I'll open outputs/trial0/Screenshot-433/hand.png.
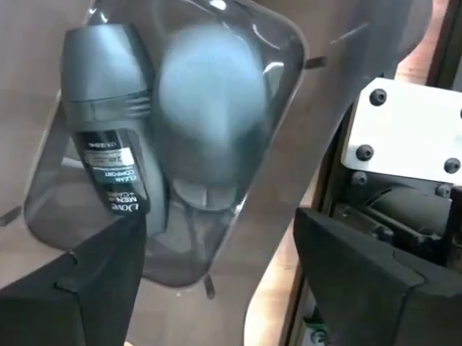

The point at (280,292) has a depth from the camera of 8.8 inches.
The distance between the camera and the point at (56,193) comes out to 7.2 inches.
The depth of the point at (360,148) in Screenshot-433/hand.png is 7.3 inches.
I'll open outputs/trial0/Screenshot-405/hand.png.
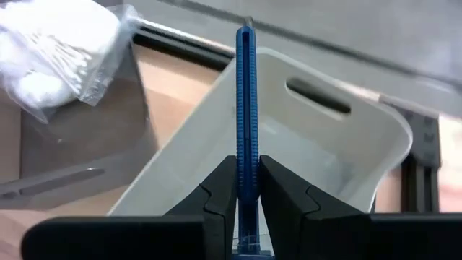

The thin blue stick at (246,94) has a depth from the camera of 4.2 inches.
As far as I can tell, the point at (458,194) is 8.7 inches from the camera.
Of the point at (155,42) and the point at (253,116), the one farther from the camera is the point at (155,42).
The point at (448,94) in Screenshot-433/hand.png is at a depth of 7.5 inches.
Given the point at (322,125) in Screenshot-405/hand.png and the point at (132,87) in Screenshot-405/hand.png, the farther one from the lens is the point at (132,87) in Screenshot-405/hand.png.
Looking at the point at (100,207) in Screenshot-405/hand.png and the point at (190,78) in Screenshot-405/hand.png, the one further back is the point at (190,78) in Screenshot-405/hand.png.
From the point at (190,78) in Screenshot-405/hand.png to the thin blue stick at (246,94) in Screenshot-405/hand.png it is 6.9 inches.
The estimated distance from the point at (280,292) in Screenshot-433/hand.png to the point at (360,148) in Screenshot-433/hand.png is 4.2 inches.
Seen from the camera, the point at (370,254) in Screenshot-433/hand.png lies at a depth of 3.0 inches.
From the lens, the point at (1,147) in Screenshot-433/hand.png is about 6.8 inches away.
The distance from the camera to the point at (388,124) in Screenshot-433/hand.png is 7.3 inches.
